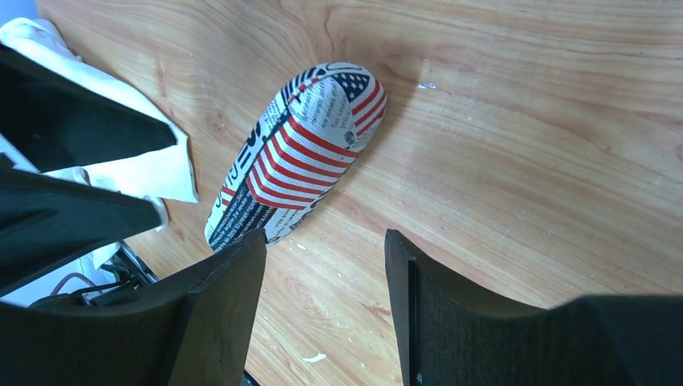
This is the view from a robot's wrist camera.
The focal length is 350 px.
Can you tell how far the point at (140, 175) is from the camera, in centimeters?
Around 36.6 cm.
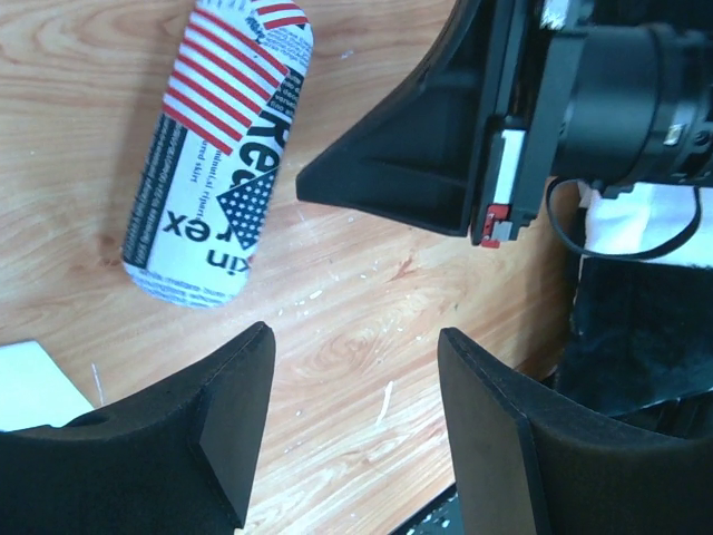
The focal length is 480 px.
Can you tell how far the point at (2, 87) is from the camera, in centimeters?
Around 20.5 cm.
